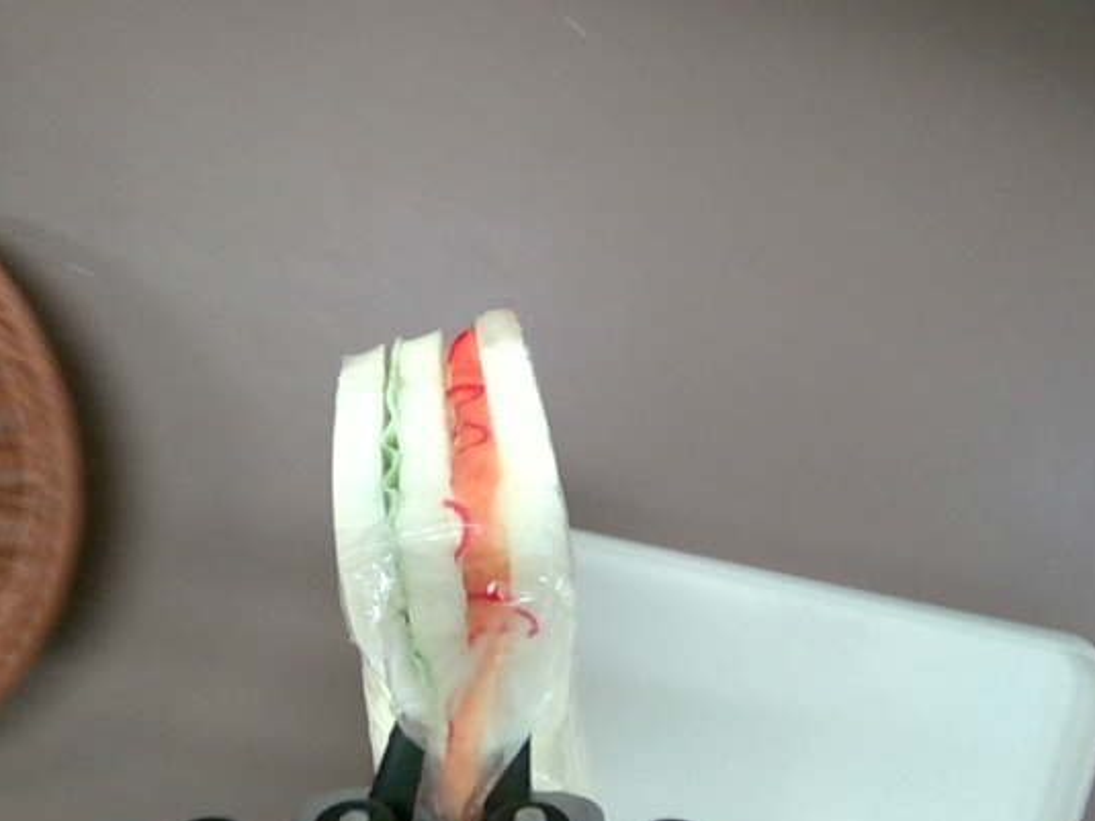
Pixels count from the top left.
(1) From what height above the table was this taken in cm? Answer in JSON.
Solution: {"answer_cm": 41.1}
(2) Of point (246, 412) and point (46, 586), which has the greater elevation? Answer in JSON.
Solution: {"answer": "point (46, 586)"}
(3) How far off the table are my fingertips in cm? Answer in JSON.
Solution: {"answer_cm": 25.3}
